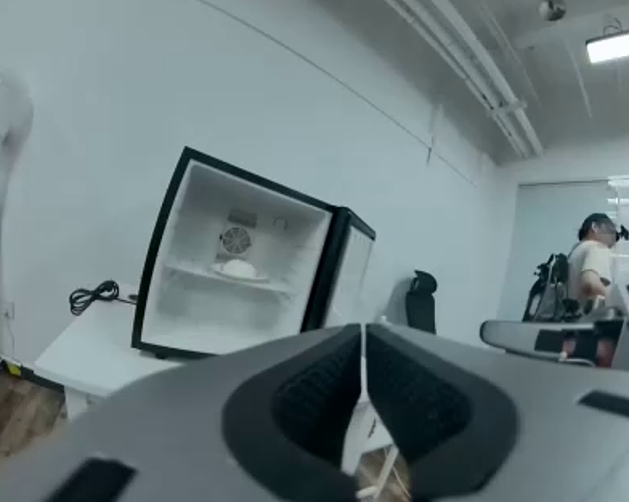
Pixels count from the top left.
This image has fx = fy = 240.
Range to the spot at pixel 355,193? 56 inches.
From this vantage point, how far off is the spot at pixel 220,215? 29 inches.
What distance separates the spot at pixel 334,284 from the spot at pixel 530,18? 117 inches.
